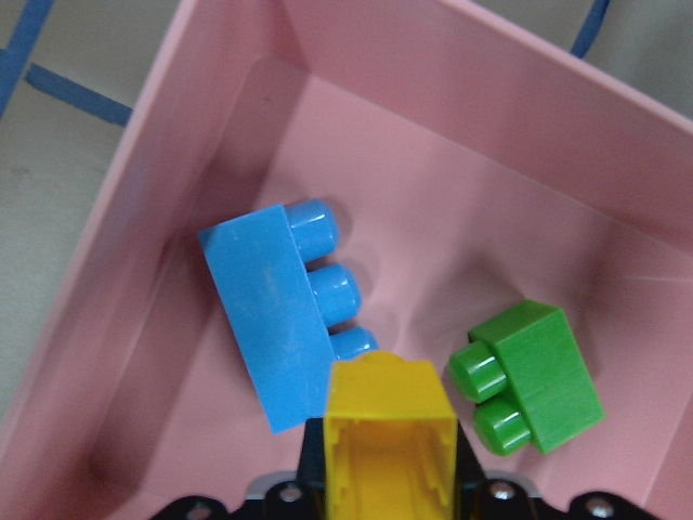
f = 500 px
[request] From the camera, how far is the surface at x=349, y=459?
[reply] 12.3 cm
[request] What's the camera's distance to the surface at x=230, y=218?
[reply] 24.4 cm
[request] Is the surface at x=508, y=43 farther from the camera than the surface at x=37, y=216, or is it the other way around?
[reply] the surface at x=37, y=216
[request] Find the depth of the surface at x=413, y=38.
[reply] 17.8 cm
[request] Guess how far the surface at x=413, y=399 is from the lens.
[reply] 13.3 cm
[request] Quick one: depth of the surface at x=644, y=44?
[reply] 27.4 cm
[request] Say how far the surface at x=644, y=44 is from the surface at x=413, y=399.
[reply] 25.5 cm
